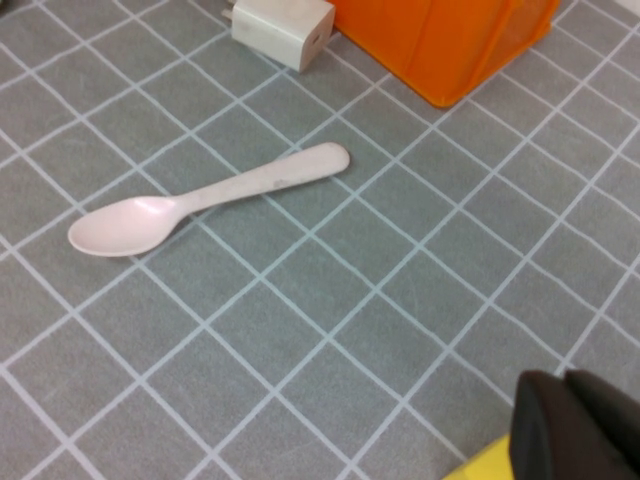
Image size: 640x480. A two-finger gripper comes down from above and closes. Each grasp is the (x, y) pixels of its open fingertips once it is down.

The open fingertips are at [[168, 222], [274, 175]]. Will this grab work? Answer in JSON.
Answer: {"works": false, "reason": "too_narrow"}

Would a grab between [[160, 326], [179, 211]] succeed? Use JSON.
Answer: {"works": false, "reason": "finger_hits_object"}

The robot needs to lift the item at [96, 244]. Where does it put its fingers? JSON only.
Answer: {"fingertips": [[208, 174], [235, 225]]}

